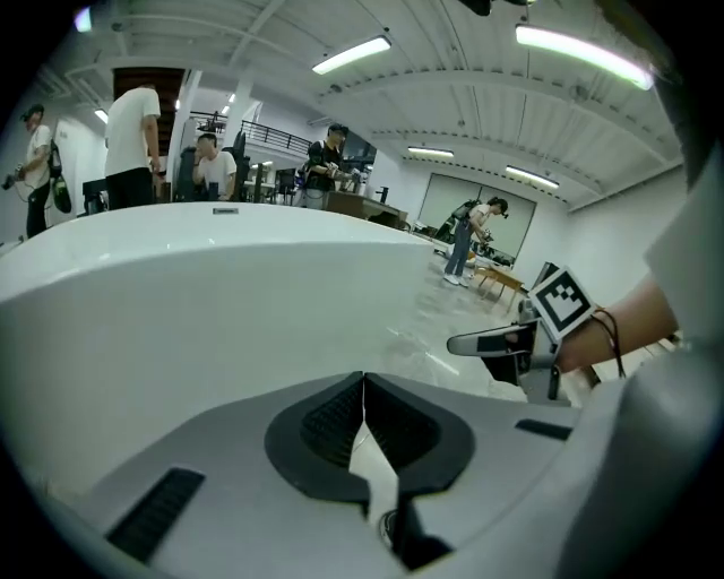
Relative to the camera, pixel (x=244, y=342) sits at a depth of 22.0 centimeters.
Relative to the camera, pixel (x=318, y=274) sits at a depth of 27.8 centimeters.
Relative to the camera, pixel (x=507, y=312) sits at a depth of 194.7 centimeters.
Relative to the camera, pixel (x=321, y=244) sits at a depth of 25.6 centimeters.
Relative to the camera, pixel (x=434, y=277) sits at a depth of 247.8 centimeters.
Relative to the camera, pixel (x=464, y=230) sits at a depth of 219.9 centimeters.
